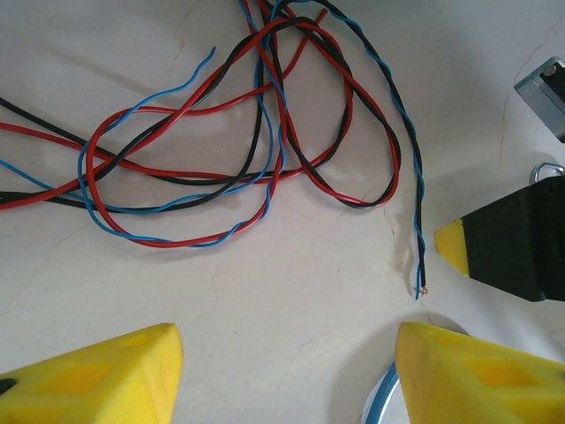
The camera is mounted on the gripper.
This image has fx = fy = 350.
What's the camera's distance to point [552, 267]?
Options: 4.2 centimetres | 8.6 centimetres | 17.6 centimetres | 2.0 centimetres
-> 17.6 centimetres
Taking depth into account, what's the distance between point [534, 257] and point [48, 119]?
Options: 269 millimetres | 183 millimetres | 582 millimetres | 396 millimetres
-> 269 millimetres
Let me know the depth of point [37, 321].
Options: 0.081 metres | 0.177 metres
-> 0.177 metres
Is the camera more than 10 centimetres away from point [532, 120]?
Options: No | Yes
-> Yes
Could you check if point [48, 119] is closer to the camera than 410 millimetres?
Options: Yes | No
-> Yes
